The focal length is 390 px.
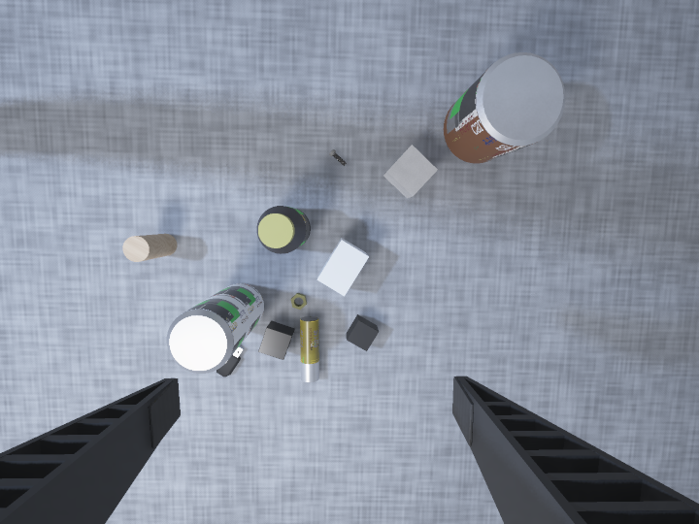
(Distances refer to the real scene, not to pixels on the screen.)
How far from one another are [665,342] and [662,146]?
0.226 meters

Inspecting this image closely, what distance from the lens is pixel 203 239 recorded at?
42.8 cm

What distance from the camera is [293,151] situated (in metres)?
0.420

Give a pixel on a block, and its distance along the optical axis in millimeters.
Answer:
(343, 267), 386 millimeters

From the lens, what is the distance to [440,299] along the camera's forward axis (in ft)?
1.450

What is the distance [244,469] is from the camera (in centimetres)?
45.9

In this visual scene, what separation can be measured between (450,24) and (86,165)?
418 millimetres

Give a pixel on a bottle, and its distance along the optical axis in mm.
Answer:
[282,229], 332 mm

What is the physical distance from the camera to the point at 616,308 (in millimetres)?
448

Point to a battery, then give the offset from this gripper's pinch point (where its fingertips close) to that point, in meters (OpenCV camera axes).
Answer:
(310, 348), offset (-0.032, 0.050, 0.294)

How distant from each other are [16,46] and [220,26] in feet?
0.697

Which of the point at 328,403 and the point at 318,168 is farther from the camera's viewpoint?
the point at 328,403

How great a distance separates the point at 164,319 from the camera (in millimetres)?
437

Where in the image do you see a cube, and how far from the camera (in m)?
(276,340), 0.413 m

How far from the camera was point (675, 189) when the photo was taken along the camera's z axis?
0.434 metres

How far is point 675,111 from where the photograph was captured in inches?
16.71

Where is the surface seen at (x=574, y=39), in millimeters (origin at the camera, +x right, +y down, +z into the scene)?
(241, -239, 414)

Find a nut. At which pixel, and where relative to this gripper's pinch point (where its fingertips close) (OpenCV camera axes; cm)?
(298,306), offset (-4.6, 0.5, 30.3)

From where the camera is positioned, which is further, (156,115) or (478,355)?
(478,355)

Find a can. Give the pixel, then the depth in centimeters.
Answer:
(215,328), 30.3 centimeters

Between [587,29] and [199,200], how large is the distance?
1.500 feet

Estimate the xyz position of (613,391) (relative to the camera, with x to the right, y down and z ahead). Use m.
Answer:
(0.314, 0.154, 0.459)

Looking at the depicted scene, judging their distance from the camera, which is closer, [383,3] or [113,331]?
[383,3]
